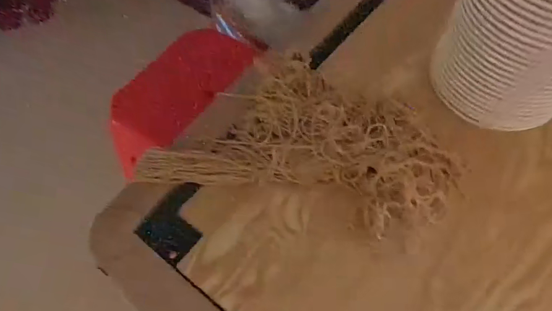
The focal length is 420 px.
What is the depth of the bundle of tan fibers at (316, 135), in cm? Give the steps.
Opposite edges: (148, 149), (434, 219)
Actual size ≈ 34.0 cm
Size in pixels = √((434 − 148)² + (219 − 149)²) = 294 px
Depth = focal length × actual size ÷ size in pixels = 420 × 34.0 ÷ 294 = 48.6 cm
